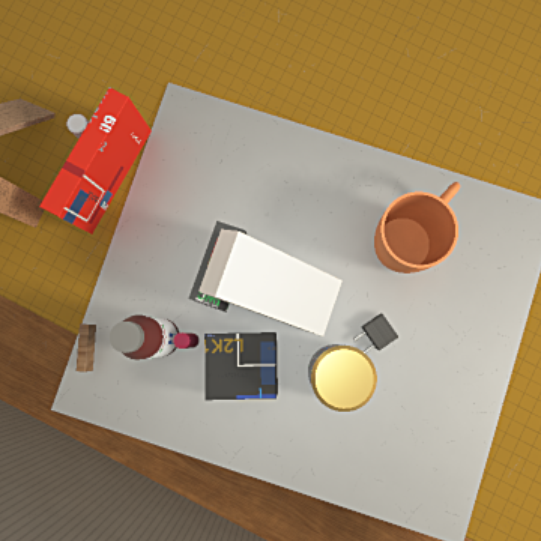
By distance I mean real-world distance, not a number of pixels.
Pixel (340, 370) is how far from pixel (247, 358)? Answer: ~11 cm
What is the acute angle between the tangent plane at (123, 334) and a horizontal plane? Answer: ~0°
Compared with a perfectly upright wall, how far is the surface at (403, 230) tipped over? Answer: ~90°
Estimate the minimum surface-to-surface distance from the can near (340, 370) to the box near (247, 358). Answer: ~4 cm
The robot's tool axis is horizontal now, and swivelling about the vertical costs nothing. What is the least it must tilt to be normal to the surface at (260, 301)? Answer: ~50°
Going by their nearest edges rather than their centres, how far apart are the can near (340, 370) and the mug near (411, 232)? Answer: ~10 cm
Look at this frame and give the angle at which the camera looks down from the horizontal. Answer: ~83°
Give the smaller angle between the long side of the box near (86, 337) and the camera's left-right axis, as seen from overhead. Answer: ~87°
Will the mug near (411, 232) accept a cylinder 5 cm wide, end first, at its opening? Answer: yes
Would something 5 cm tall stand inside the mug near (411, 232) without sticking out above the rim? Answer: yes
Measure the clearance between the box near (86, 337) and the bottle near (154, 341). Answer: ~6 cm
